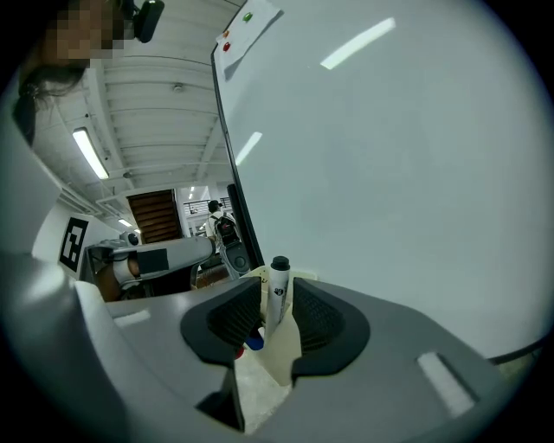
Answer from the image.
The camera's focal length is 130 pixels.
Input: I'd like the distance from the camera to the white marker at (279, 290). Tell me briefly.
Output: Approximately 9.8 centimeters.
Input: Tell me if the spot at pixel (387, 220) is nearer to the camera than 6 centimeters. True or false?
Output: False
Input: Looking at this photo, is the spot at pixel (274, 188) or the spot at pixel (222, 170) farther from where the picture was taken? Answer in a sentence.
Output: The spot at pixel (222, 170), it's more distant.
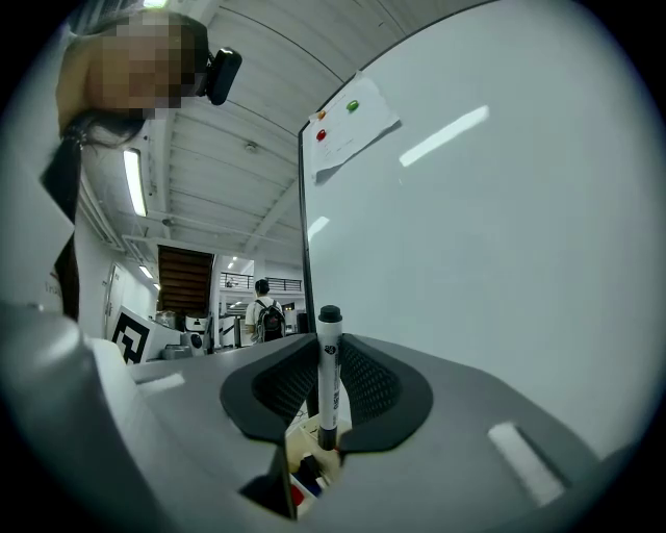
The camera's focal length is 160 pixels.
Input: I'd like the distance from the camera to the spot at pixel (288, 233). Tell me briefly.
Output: Approximately 302.8 centimeters.
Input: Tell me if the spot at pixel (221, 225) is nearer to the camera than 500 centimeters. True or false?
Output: True
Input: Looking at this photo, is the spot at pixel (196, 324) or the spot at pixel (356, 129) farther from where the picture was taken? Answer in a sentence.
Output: The spot at pixel (196, 324), it's more distant.
